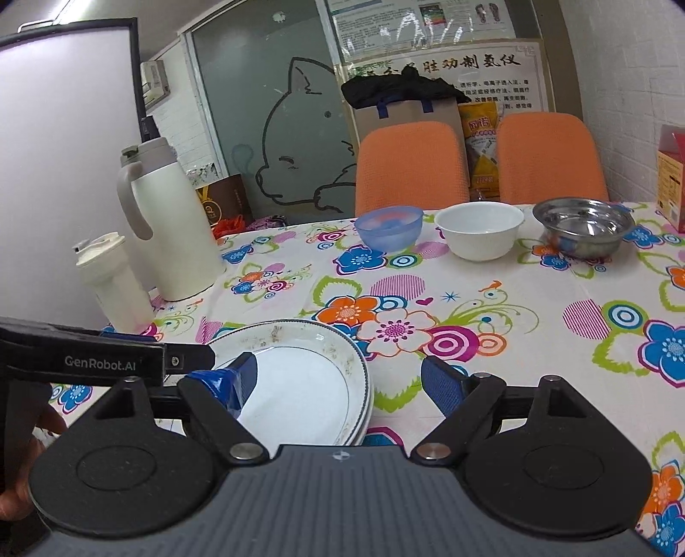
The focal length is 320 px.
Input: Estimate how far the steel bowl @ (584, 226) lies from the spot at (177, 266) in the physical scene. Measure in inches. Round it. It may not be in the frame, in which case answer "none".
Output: Measured in 3D, the distance from the spot at (177, 266) to the steel bowl @ (584, 226) is 24 in.
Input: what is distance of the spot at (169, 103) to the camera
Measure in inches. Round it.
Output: From where the picture was taken, the spot at (169, 103) is about 65 in away.
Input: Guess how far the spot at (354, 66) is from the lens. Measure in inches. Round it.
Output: The depth of the spot at (354, 66) is 47 in.
